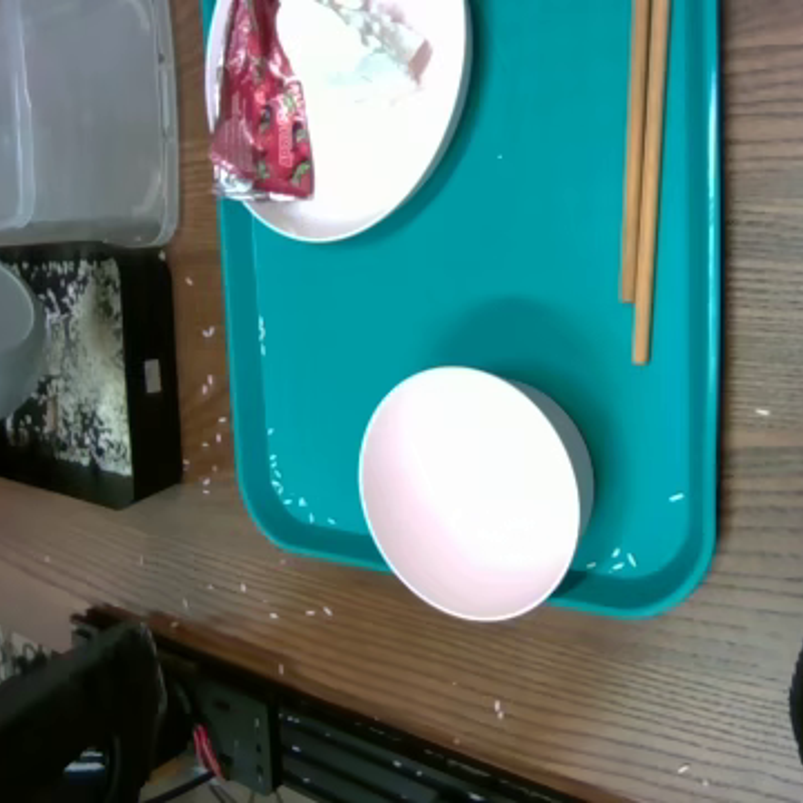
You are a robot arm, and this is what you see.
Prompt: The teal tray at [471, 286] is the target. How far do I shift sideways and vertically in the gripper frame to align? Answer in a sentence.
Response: The in-plane displacement from the gripper axis to the teal tray at [471, 286] amounts to 0.3 cm left and 3.2 cm down.

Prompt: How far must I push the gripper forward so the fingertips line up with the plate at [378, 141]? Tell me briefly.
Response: Roughly 33.9 cm.

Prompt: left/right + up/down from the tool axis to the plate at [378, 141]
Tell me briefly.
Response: 5.4 cm left and 3.5 cm up, then it's aligned.

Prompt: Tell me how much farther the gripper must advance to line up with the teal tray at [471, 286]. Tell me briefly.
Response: 29.2 cm more.

